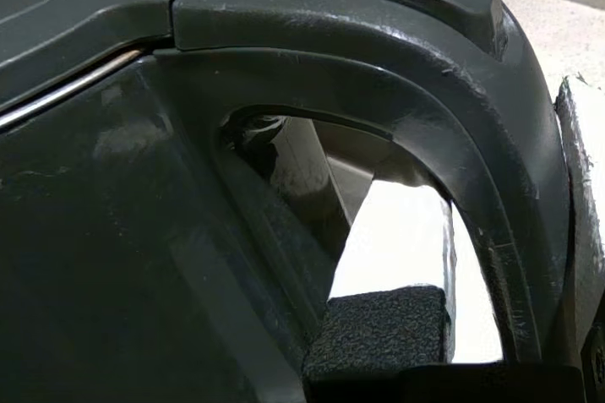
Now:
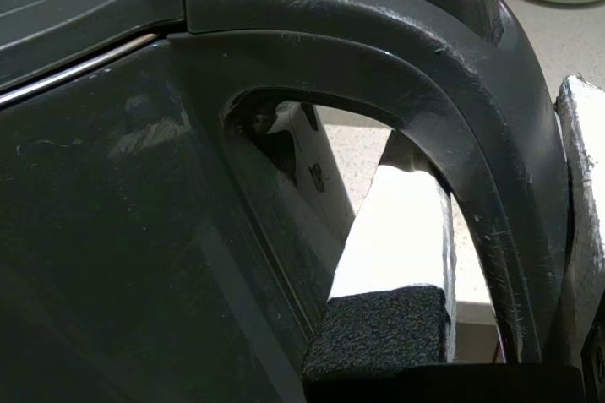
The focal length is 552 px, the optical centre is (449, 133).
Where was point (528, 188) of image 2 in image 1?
on the gripper
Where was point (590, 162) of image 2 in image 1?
on the gripper
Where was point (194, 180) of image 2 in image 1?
on the gripper
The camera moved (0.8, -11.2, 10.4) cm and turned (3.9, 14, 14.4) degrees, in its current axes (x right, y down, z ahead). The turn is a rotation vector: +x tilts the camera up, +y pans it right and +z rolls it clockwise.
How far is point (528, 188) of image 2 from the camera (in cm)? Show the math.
In image 1: it moves with the camera, so can't triangulate
Depth by eye: about 8.8 cm
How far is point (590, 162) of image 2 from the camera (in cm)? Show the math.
In image 1: it moves with the camera, so can't triangulate
Depth by eye: about 9.0 cm
